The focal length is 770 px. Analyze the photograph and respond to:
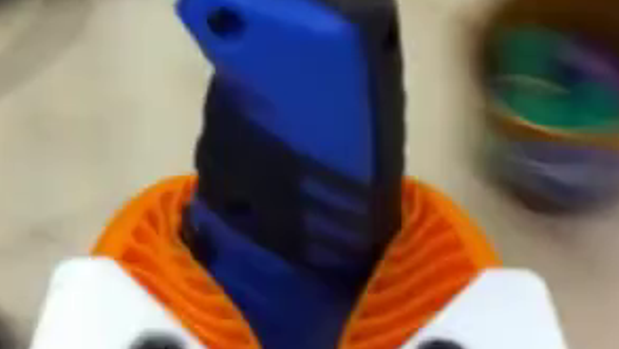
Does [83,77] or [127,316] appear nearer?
[127,316]

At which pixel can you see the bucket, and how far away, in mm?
(579,77), 533 mm

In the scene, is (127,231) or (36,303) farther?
(36,303)

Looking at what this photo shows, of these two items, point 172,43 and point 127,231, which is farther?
point 172,43

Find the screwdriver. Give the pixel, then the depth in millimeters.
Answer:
(298, 151), 155 millimeters

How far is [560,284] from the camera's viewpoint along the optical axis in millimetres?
489

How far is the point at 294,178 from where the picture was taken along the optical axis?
0.519 feet

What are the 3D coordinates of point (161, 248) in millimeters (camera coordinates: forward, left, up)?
(161, 31, -15)

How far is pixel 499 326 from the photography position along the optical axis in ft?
0.457

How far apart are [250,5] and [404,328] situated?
6.5cm

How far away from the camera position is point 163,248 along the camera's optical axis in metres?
0.161

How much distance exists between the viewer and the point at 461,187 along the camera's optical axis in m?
0.534

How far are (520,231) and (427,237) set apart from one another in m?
0.366

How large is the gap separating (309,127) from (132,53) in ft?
1.715

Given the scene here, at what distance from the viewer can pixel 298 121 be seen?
151 millimetres

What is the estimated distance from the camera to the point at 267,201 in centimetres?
16.3

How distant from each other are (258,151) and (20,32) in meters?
0.590

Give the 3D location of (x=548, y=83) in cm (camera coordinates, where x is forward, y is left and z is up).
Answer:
(53.6, -16.3, 6.3)

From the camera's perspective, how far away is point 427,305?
0.146 m
